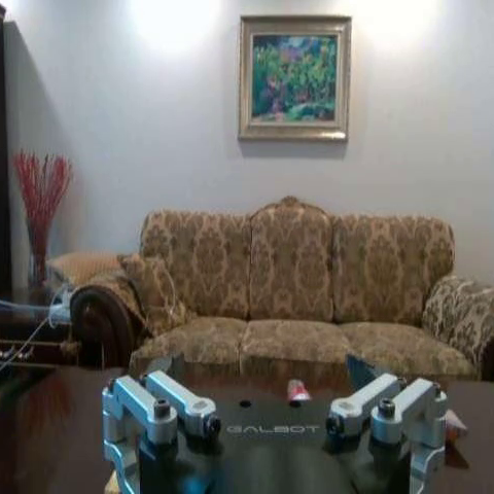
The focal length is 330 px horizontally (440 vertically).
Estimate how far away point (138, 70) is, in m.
2.505
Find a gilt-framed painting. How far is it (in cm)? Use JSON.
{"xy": [293, 78], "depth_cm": 242.0}
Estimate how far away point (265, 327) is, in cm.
188.1
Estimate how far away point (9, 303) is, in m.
1.937
